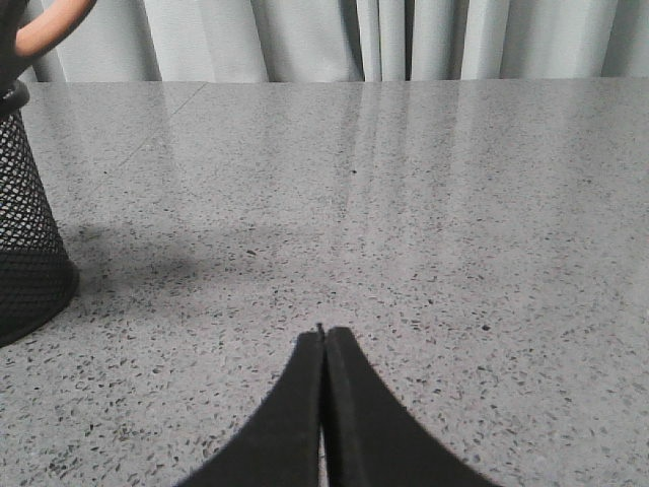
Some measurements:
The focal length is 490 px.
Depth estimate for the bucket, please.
8.4 in
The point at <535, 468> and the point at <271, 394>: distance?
4.6 in
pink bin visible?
No
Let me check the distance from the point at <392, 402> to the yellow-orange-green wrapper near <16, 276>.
Not found
